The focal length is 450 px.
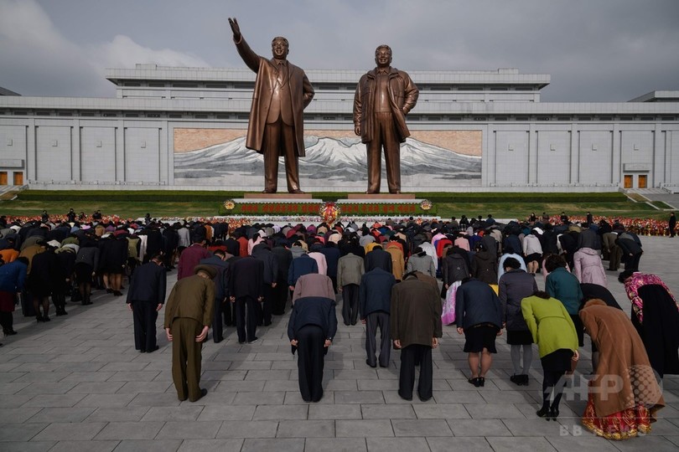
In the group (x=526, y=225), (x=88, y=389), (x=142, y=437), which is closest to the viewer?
(x=142, y=437)

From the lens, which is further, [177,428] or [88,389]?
[88,389]

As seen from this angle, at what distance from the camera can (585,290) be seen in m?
4.86

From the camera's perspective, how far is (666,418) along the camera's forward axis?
4.14 metres

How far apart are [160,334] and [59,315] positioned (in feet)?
8.17

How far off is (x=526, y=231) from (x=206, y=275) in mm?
9881

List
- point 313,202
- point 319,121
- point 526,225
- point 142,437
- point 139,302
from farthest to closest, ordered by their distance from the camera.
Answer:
point 319,121 → point 313,202 → point 526,225 → point 139,302 → point 142,437

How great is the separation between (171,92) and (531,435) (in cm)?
4879

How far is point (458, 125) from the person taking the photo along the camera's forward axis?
41594 millimetres

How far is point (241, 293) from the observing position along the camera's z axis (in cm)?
643

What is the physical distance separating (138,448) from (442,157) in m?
40.0

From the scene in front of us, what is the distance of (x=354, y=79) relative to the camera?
1811 inches

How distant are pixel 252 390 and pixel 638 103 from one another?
161 ft

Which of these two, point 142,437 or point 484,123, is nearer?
point 142,437

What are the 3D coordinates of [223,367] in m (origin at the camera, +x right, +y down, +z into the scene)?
(-1.41, 1.73, 5.52)

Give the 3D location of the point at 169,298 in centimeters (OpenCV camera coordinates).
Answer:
(-177, 75, 472)

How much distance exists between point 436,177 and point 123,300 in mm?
34582

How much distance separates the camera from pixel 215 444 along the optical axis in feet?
12.1

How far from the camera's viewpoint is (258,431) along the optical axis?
3896 mm

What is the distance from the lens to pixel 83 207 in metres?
31.2

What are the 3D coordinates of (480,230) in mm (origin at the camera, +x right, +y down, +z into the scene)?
(3785, 124, 12156)

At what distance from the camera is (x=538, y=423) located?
4.07m

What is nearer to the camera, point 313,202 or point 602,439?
point 602,439
